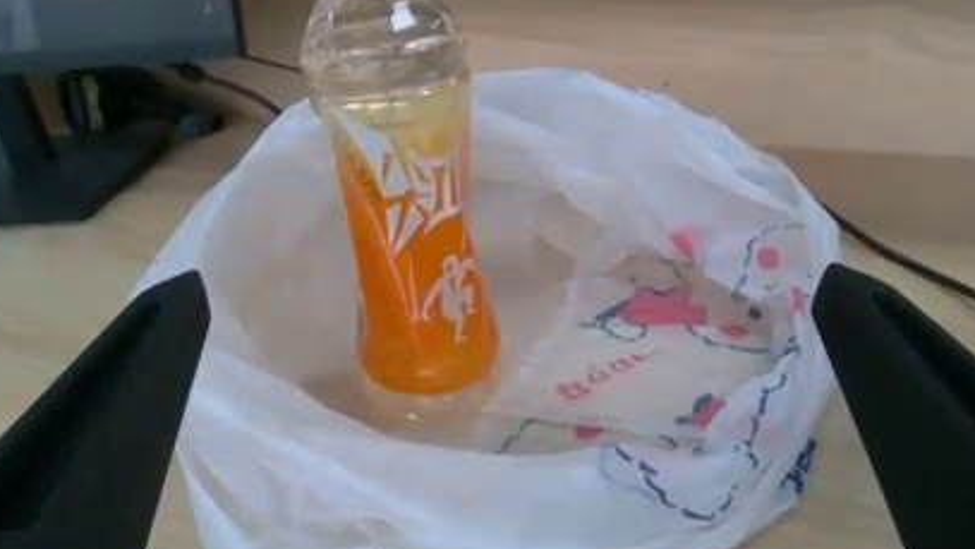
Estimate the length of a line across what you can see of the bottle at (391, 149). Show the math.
Physical size ≈ 5.2 cm
Opposite edges: (339, 158), (467, 137)
Size in pixels = sqrt((467 - 339)^2 + (158 - 137)^2) = 130 px
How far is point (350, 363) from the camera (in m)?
0.41
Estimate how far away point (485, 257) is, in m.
0.48
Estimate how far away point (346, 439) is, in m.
0.30
